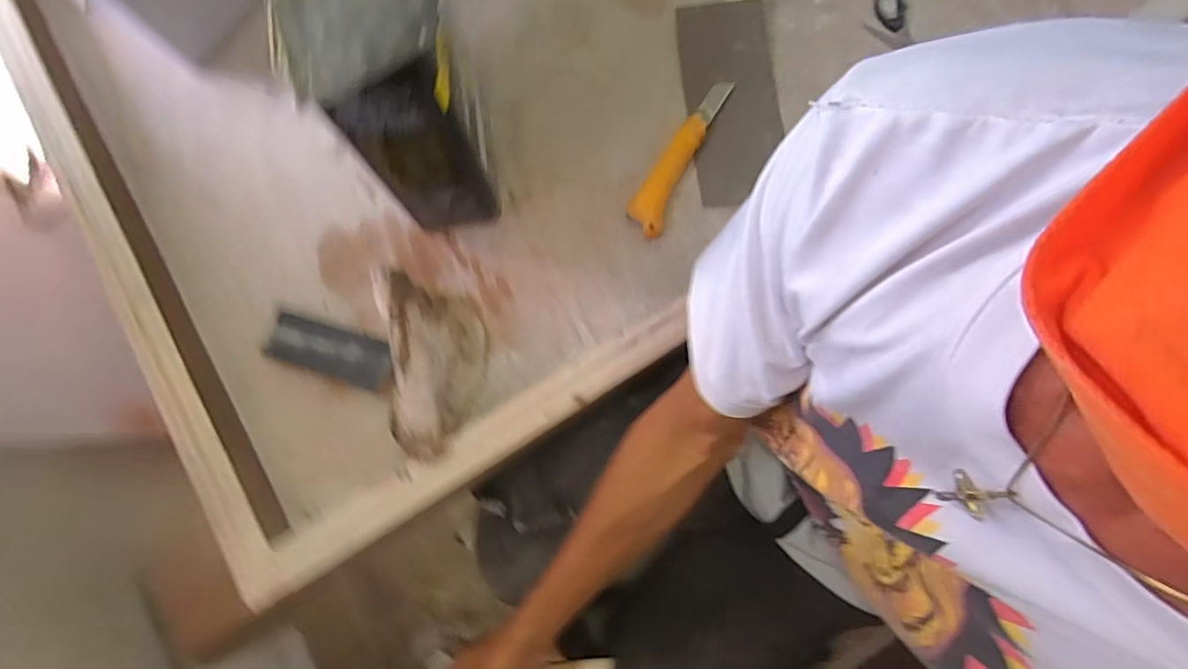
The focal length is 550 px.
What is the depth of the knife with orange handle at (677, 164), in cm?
55.1
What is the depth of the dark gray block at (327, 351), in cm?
52.3
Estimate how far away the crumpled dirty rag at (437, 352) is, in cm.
50.0
